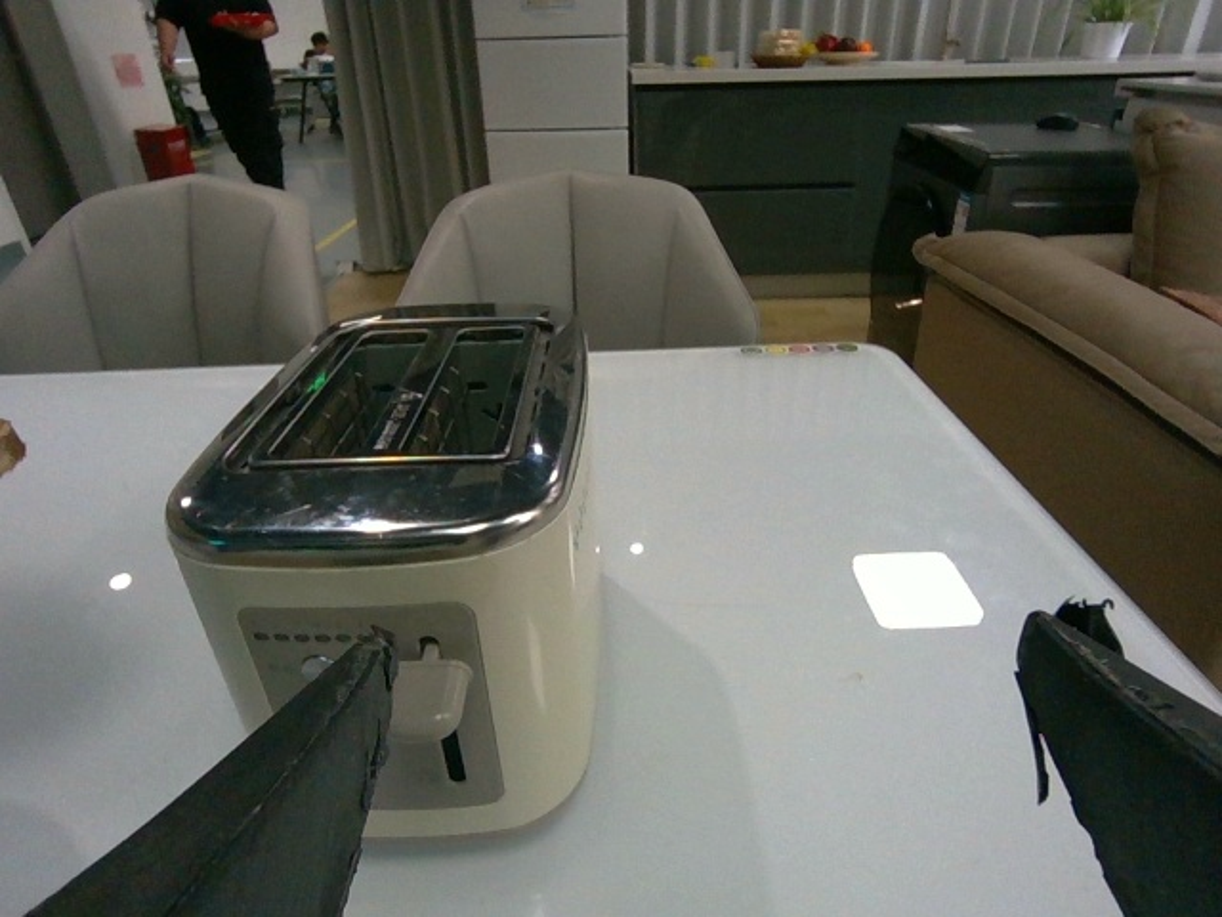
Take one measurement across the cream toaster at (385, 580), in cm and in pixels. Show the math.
True span ~ 27.2 cm
Edges: (368, 316), (402, 837)
Span in the image = sqrt((402 - 368)**2 + (837 - 316)**2) = 522 px
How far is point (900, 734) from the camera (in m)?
0.413
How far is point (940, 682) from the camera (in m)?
0.443
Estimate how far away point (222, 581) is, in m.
0.257
